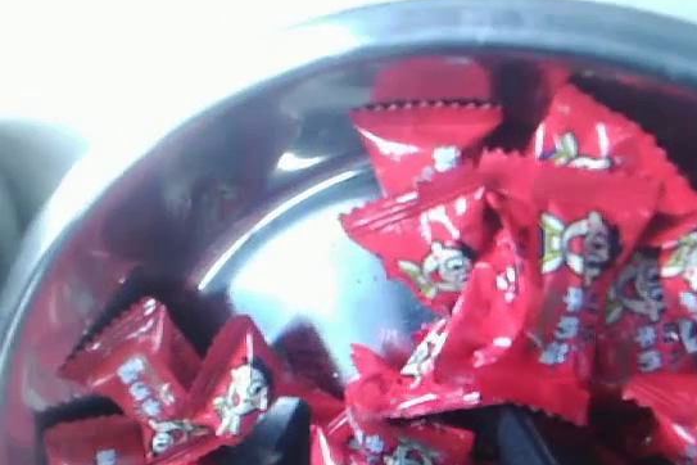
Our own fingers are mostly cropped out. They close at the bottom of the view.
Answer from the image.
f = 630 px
the red candy at column 95, row 455 left or right of hand: left
the red candy at column 95, row 455 camera distance (inches): 6
the steel bowl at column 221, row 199 camera distance (inches): 6
the steel bowl lateral side vs the fingertips: left
